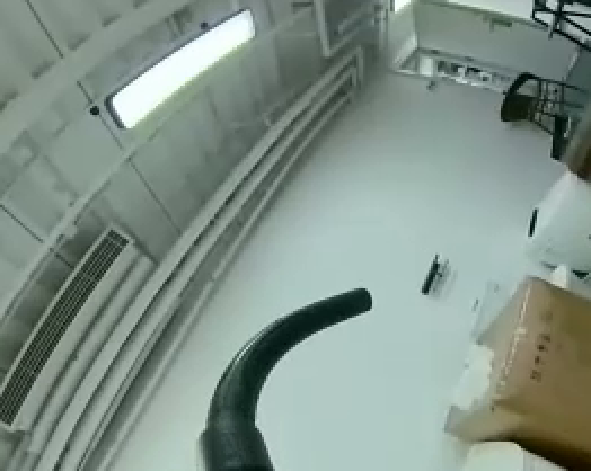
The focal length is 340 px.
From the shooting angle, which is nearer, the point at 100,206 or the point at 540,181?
the point at 100,206

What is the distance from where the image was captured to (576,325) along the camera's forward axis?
1.02 m

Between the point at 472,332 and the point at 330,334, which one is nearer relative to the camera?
the point at 472,332

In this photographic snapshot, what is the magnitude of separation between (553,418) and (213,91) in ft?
9.26

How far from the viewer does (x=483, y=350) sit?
51.70 inches

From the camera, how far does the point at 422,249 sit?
7.955 feet

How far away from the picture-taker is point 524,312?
3.639 feet

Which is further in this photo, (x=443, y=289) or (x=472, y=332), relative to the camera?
(x=443, y=289)

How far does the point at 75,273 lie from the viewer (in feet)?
5.77

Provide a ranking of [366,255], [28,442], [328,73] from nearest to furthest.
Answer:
[28,442]
[366,255]
[328,73]

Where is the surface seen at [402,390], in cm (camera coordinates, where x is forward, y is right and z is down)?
(179.7, 64.0, 89.3)

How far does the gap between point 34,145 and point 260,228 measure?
1706mm

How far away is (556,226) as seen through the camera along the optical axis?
6.118 feet

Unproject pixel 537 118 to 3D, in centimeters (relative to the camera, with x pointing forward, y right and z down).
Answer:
(311.3, 238.4, -133.8)

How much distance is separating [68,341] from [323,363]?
1.52m

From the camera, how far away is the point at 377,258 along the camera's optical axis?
2.44 meters

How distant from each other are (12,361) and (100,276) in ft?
2.36

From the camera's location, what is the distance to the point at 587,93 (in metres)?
2.50

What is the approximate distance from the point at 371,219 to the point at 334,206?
1.079 ft

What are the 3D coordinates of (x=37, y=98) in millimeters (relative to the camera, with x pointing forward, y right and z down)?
(1411, -1155, -697)

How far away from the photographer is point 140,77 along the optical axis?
65.45 inches

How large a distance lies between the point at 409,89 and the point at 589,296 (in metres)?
3.22

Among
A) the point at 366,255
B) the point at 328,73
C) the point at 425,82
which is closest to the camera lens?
the point at 366,255
